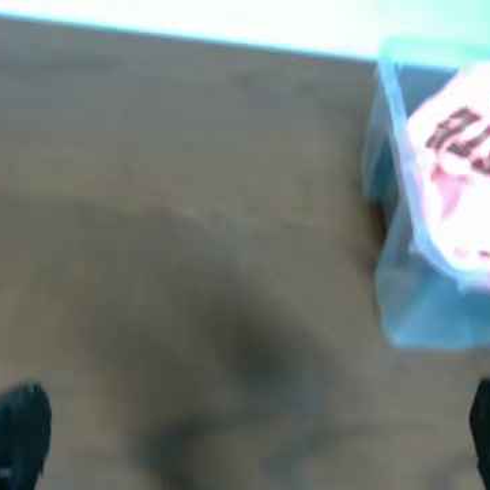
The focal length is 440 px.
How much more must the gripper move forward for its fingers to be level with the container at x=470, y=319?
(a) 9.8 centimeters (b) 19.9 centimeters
b
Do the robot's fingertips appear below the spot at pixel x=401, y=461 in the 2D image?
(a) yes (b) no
b
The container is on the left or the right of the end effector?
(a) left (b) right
b
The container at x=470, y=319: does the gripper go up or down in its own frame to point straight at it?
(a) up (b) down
b
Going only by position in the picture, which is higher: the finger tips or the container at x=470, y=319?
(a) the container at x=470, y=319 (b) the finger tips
a
